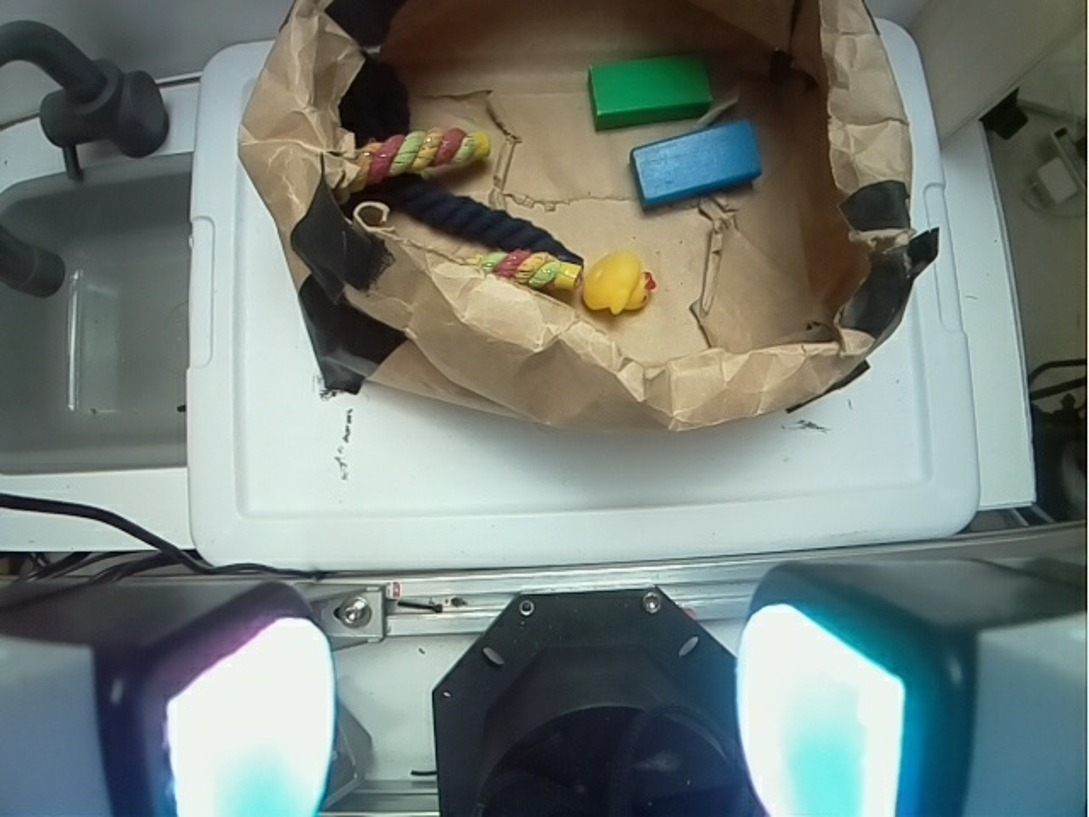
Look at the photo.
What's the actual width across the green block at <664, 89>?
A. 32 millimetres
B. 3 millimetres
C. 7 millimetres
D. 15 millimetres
A. 32 millimetres
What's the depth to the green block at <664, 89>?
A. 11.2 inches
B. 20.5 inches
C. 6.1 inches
A. 11.2 inches
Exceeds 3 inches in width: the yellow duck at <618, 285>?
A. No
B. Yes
A. No
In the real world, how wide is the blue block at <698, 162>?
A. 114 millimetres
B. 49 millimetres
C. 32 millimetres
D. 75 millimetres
C. 32 millimetres
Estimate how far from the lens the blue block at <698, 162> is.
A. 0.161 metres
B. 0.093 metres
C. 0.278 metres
C. 0.278 metres
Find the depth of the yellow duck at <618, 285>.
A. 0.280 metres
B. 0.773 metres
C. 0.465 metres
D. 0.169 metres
A. 0.280 metres
